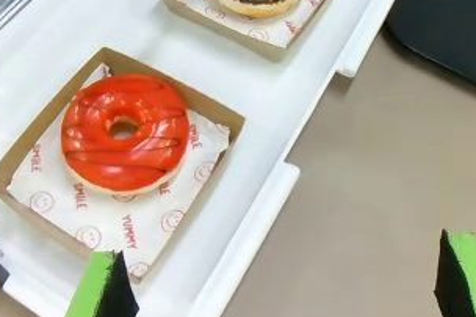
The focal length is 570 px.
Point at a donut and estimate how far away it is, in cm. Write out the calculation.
Pixel: (124, 127)
Edges: (61, 133), (187, 133)
Size in pixels = 187 − 61 = 126 px
True size ≈ 9.0 cm
Depth = focal length × true size ÷ size in pixels = 570 × 9.0 ÷ 126 = 40.7 cm
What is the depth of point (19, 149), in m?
0.391
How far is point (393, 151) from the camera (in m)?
0.446
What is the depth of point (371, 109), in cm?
46.7
